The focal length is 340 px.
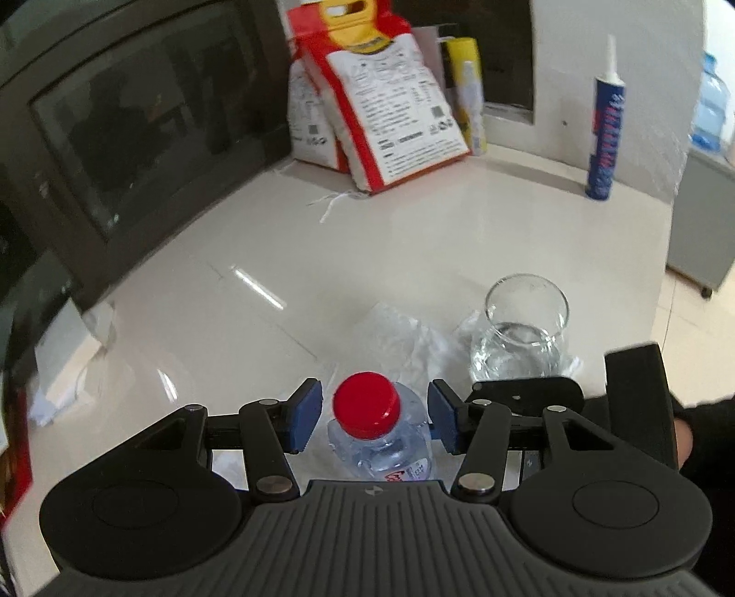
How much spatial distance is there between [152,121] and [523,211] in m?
0.762

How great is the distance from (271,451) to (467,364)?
0.305m

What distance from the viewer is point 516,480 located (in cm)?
24.5

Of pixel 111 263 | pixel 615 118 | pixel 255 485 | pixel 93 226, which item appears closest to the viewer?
pixel 255 485

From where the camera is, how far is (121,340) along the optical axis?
50.0 cm

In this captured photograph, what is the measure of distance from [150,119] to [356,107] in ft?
1.508

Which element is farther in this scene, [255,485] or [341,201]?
[341,201]

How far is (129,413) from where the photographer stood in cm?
39.0

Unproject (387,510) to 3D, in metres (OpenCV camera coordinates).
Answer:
(0.002, 0.037, 0.053)

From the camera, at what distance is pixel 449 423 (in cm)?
10.8

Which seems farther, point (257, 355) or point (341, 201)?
point (341, 201)

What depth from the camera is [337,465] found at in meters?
0.306

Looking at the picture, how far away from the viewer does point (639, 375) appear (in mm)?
131

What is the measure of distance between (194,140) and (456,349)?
717 mm

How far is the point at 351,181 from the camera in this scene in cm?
67.2

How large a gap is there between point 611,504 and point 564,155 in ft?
2.318

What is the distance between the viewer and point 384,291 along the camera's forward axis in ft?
1.473

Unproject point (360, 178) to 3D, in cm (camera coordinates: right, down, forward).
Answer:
(-2.8, -22.0, 58.6)

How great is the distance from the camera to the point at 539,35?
424mm

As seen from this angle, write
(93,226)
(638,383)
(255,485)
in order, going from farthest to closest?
(93,226)
(638,383)
(255,485)

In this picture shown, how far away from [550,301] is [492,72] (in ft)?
2.004

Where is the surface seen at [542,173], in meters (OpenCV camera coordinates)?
(0.315, -0.245, 0.569)

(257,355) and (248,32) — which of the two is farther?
(248,32)
